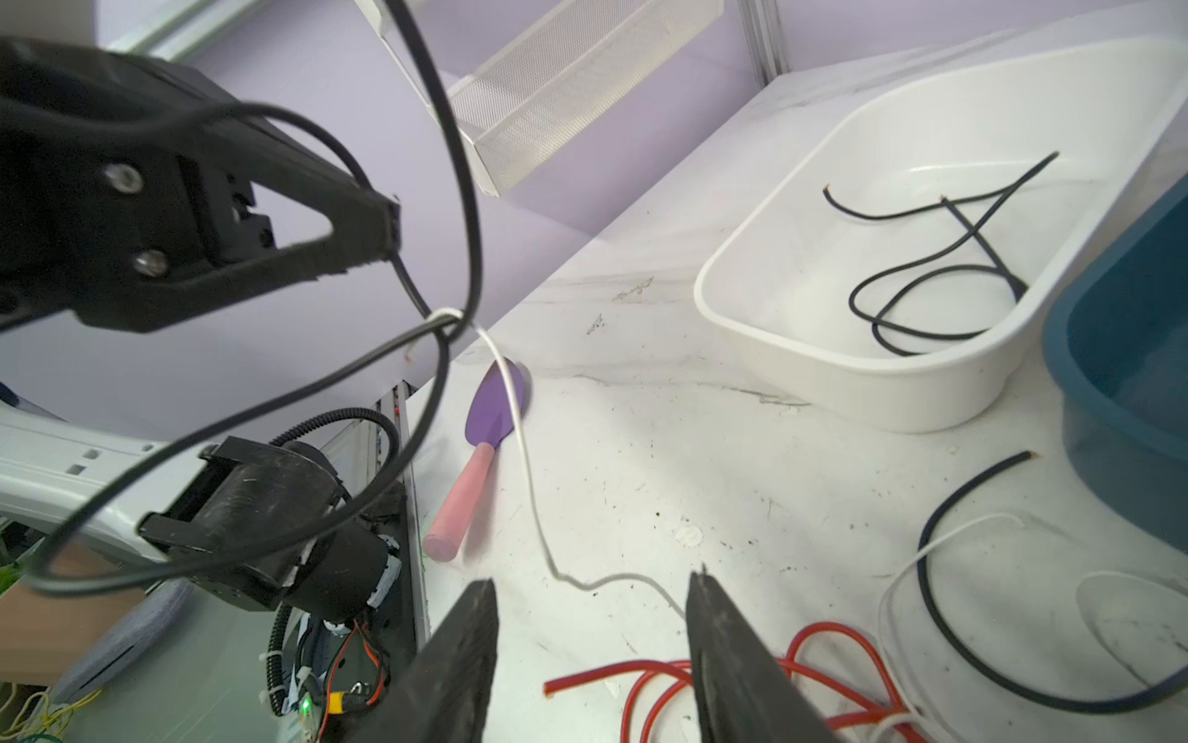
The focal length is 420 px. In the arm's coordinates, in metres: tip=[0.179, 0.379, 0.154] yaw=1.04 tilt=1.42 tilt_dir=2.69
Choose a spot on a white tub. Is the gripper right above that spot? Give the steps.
White tub: pixel (959, 130)
Spot straight below the gripper: below the image
Gap right in the image ≈ 0.255 m
Gap up in the image ≈ 0.277 m
Image right, in the arm's axes = (cos(yaw), sin(yaw)) = (cos(1.04), sin(1.04)) = (0.506, 0.862)
Image up, in the arm's axes = (-sin(yaw), cos(yaw)) = (-0.862, 0.506)
Move = gap right × image right + gap up × image up = 0.255 × (0.506, 0.862) + 0.277 × (-0.862, 0.506) = (-0.110, 0.360) m
Target = tip + move = (0.179, 0.379) + (-0.110, 0.360) = (0.069, 0.739) m
Length of the move = √((-0.110)² + 0.360²) = 0.376 m
Lined up (within 0.02 m)? 0.376 ≥ 0.02, so no
